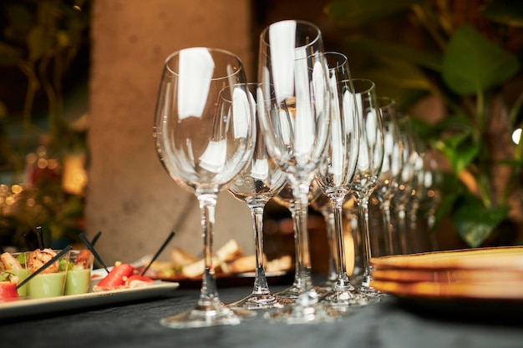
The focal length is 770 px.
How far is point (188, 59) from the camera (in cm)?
59.6
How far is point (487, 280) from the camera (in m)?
0.470
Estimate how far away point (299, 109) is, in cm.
58.1
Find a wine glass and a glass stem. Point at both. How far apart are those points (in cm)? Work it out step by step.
Wine glass: at (296, 135), depth ≈ 58.1 cm
Glass stem: at (303, 239), depth ≈ 56.9 cm
Gap across the image ≈ 7.8 cm
Depth gap = 58.1 - 56.9 = 1.2 cm
Distance = √(gap across the image² + depth gap²) = √(7.8² + 1.2²) = 7.9 cm
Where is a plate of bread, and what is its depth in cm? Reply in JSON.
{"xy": [224, 267], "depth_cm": 97.4}
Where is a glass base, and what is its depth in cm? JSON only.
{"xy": [207, 316], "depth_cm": 54.5}
